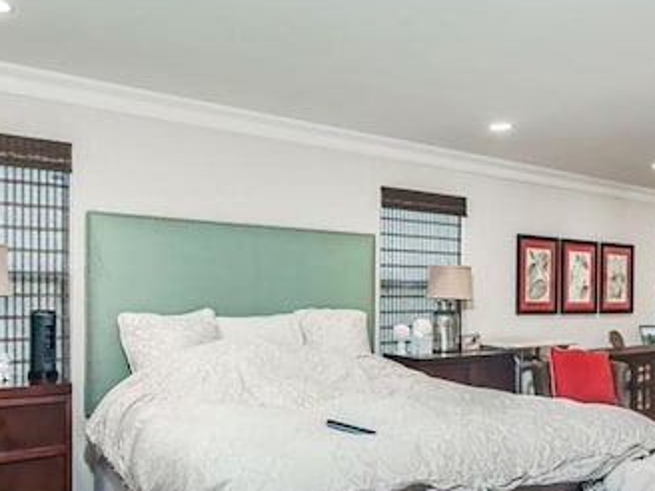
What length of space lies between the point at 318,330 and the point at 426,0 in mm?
1974

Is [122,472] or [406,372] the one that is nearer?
[122,472]

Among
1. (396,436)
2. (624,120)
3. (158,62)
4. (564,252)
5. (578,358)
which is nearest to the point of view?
(396,436)

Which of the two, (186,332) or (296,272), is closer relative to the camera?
(186,332)

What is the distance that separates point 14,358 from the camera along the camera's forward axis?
3545 millimetres

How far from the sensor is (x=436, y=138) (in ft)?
15.8

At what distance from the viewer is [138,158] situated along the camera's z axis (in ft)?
12.9

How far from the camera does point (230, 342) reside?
10.7 ft

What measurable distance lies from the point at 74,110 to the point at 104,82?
232 millimetres

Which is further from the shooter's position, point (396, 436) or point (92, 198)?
point (92, 198)

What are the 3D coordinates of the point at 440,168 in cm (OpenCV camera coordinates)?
(91, -60, 523)

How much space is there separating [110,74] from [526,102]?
2326 millimetres

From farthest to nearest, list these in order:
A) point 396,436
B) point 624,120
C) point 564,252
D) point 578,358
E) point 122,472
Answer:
point 564,252, point 578,358, point 624,120, point 122,472, point 396,436

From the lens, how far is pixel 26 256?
3.61m

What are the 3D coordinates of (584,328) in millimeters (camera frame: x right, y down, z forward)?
(2507, 812, 6159)

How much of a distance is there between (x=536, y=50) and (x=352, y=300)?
6.91ft

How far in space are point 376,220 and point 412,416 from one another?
8.19ft

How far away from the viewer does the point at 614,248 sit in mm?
6381

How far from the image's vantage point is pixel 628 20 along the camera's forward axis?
2.74 metres

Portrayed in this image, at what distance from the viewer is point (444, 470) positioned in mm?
2059

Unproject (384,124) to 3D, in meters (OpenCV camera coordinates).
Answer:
(0.39, -0.79, 4.46)

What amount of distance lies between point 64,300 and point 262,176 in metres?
1.43

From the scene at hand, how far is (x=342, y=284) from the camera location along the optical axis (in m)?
4.52
